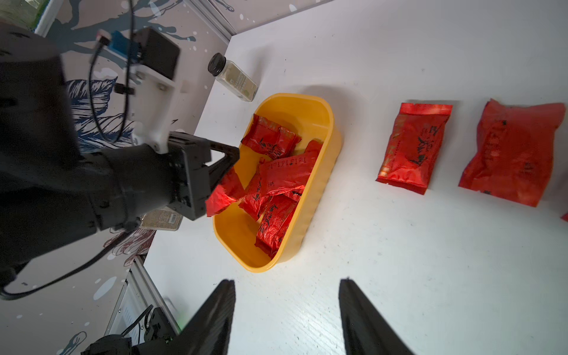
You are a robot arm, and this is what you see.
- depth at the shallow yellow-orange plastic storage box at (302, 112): 13.1 inches.
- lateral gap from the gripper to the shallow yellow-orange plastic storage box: 1.1 inches right.
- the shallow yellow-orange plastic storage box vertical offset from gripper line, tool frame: 1.1 inches up.
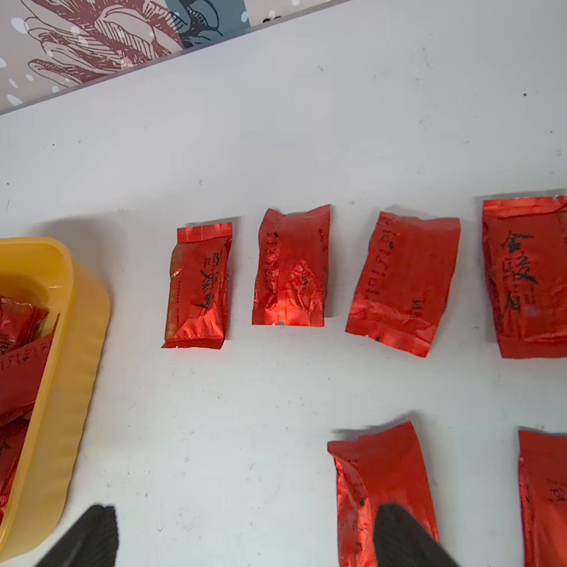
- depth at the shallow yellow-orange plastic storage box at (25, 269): 14.6 inches.
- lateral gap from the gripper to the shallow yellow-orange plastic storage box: 8.3 inches left.
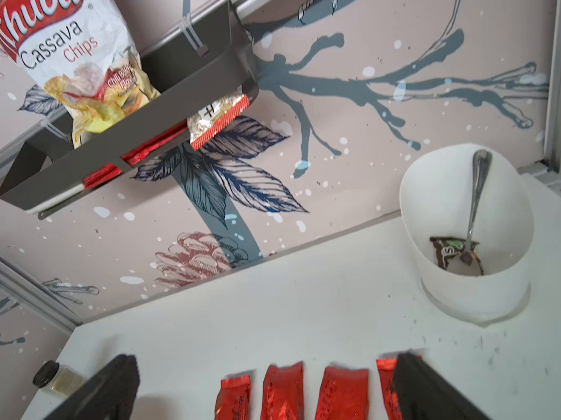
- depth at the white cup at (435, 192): 13.4 inches.
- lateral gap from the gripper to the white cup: 8.5 inches right.
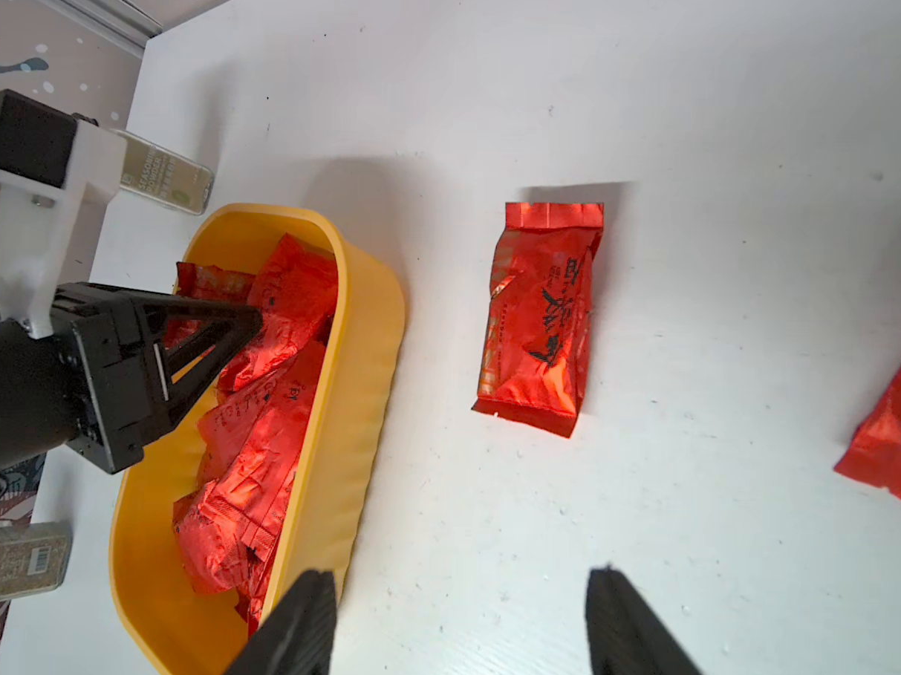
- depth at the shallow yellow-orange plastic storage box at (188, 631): 11.5 inches.
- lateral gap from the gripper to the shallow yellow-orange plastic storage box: 6.2 inches left.
